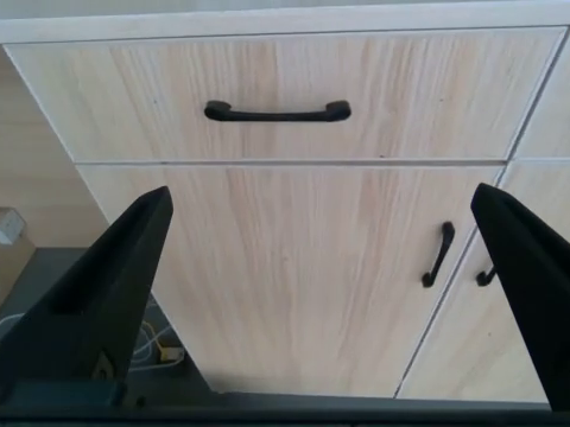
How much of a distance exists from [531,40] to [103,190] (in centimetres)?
44.5

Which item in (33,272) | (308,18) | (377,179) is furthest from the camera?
(33,272)

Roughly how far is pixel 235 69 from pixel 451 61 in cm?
18.6

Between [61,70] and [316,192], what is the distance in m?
0.270

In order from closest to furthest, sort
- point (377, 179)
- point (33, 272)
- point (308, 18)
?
point (308, 18) < point (377, 179) < point (33, 272)

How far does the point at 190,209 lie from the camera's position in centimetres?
46.3

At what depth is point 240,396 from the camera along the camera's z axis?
37.49 inches

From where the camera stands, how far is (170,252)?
0.525m

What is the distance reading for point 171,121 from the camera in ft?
1.240

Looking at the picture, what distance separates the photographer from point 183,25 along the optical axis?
1.027ft

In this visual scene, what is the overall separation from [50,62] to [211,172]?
0.172 metres

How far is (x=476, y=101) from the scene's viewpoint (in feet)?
1.160

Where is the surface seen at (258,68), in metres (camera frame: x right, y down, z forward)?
(-0.023, -0.126, 0.338)

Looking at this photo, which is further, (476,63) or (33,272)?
(33,272)

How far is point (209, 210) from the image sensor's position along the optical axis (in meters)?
0.464

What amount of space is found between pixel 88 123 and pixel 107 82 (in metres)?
0.055

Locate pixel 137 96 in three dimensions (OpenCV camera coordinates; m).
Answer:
(-0.135, -0.107, 0.359)

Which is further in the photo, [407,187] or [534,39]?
[407,187]

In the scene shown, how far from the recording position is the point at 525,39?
31.2cm

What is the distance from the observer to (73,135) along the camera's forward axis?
1.295ft

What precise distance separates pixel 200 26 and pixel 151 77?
0.067m

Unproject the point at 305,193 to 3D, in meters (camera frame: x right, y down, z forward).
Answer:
(0.024, -0.022, 0.442)
